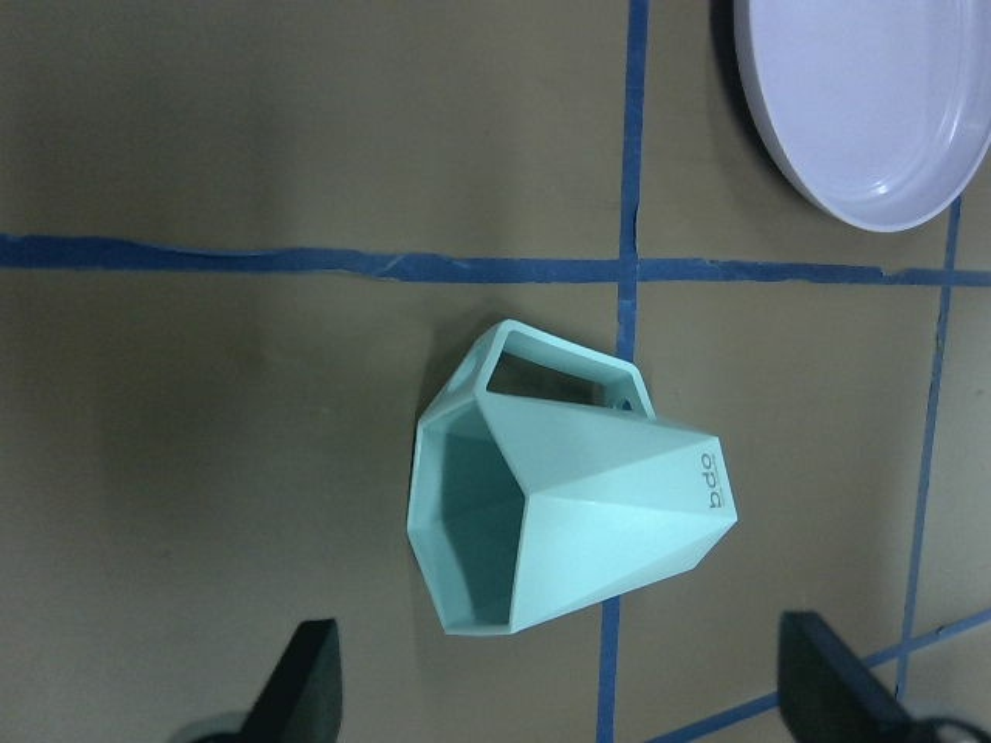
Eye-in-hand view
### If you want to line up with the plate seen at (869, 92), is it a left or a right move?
right

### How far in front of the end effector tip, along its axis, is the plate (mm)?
approximately 229 millimeters

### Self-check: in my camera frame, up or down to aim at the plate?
up

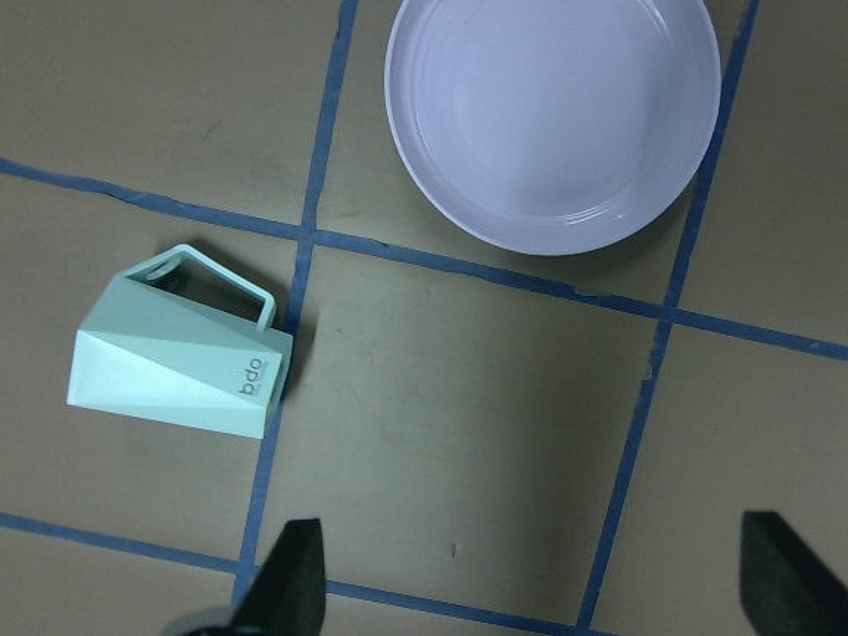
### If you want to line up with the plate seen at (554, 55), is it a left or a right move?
right

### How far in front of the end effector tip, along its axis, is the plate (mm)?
approximately 283 millimeters

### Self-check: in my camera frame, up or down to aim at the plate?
up

